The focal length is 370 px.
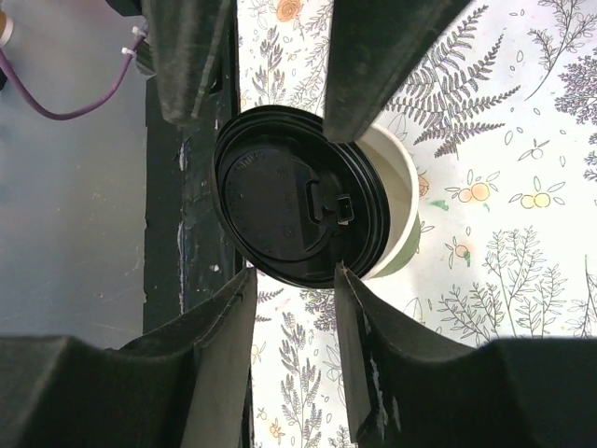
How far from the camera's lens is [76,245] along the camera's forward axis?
45.9 cm

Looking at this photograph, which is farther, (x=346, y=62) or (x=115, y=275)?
(x=115, y=275)

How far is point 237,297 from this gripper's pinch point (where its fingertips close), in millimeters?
44

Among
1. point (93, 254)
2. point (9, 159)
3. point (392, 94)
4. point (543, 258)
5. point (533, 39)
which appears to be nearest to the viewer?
point (392, 94)

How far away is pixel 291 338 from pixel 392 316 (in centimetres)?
21.7

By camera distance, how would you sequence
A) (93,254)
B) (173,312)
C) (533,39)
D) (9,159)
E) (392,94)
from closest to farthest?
1. (392,94)
2. (533,39)
3. (173,312)
4. (93,254)
5. (9,159)

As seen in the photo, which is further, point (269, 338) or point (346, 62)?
point (269, 338)

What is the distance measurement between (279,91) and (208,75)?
0.29m

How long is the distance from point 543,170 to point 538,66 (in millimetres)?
74

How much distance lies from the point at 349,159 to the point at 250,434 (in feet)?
0.81

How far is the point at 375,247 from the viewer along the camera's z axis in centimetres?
16.3

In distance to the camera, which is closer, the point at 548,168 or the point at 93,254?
the point at 548,168

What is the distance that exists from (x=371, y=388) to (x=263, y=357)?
251 millimetres

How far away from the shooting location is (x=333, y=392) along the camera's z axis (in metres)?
0.28

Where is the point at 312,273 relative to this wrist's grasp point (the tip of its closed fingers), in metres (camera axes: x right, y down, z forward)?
(0.007, 0.001, 0.010)

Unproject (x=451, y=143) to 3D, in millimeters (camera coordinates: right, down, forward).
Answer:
(111, -62, 266)

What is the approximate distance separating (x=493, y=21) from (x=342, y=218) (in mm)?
216

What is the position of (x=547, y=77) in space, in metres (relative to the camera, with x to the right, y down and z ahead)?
(0.168, -0.102, 0.245)

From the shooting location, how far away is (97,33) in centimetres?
52.3

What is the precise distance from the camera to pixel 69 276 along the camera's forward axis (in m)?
0.45

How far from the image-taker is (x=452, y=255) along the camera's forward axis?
253 mm

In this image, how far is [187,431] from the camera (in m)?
0.07

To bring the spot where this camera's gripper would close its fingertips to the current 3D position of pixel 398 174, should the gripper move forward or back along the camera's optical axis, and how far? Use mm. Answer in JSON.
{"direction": "forward", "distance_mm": 25}

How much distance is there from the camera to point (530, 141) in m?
0.24

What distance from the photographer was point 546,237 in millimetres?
229

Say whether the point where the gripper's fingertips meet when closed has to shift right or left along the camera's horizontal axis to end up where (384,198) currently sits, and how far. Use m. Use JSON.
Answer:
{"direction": "right", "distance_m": 0.041}

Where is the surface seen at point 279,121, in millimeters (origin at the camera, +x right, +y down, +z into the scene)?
(-9, -48, 166)
